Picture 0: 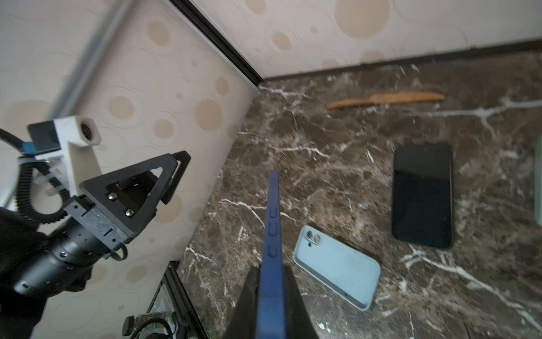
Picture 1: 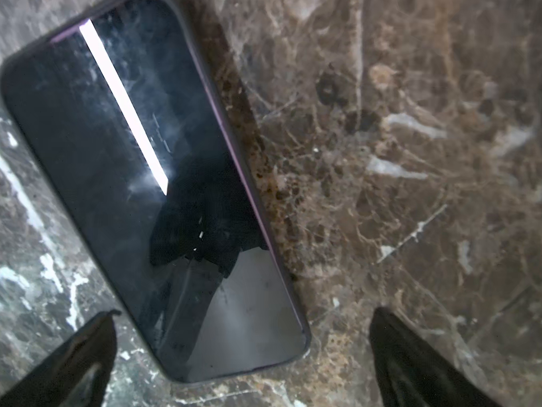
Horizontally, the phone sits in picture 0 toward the right.
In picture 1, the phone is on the left.
